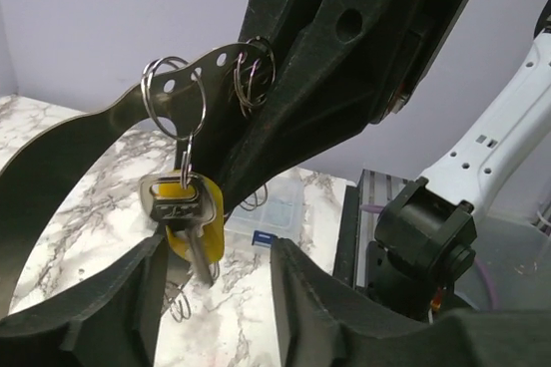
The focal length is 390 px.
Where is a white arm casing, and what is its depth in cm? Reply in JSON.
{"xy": [470, 174], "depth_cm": 36.2}
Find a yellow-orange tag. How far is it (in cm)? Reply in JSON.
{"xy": [171, 190], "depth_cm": 12.9}
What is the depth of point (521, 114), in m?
0.356
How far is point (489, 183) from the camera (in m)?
0.355
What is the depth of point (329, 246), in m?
0.531
